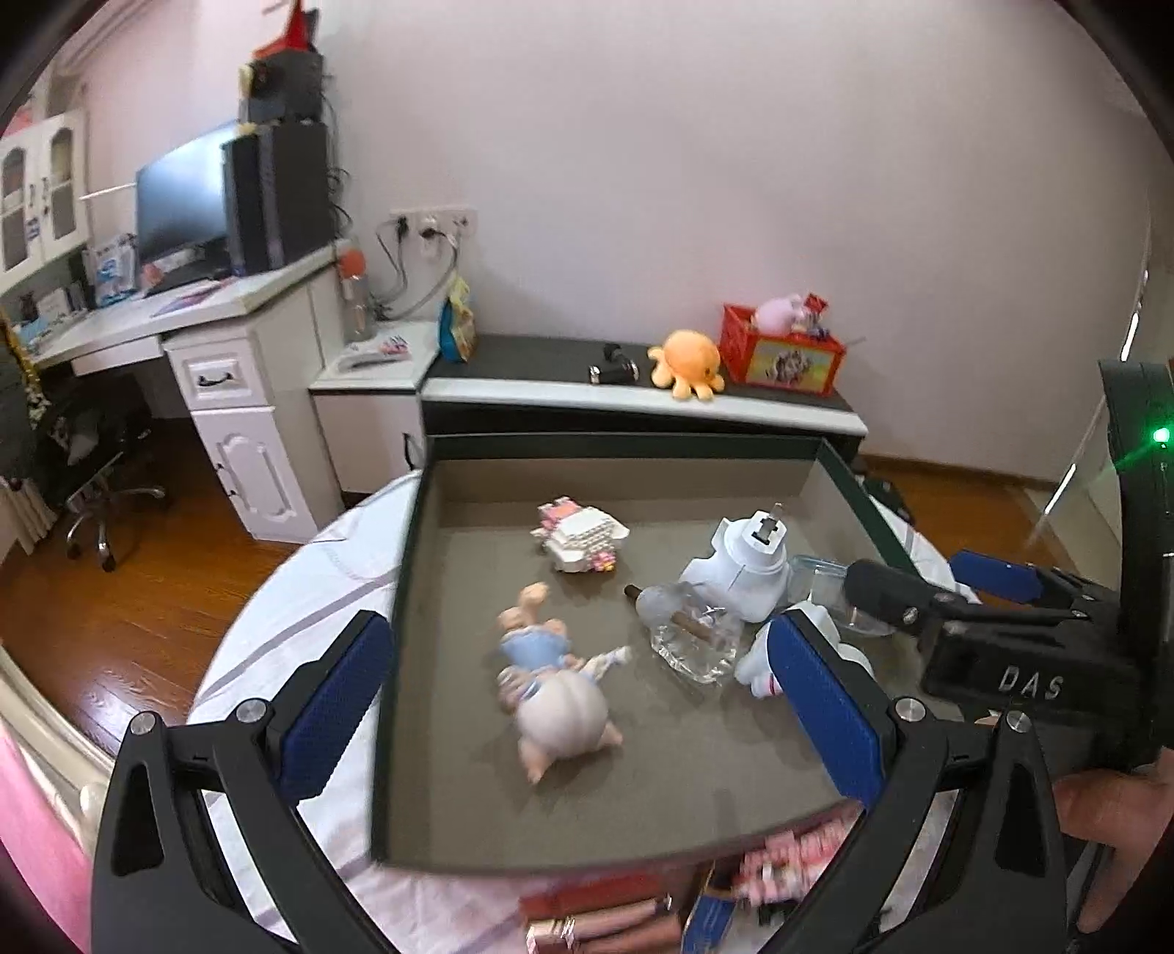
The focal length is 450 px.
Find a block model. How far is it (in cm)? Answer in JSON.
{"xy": [582, 535], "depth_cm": 25.2}
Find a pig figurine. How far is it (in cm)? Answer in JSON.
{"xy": [555, 690], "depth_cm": 16.9}
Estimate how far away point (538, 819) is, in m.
0.157
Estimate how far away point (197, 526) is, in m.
1.114
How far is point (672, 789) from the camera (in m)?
0.170
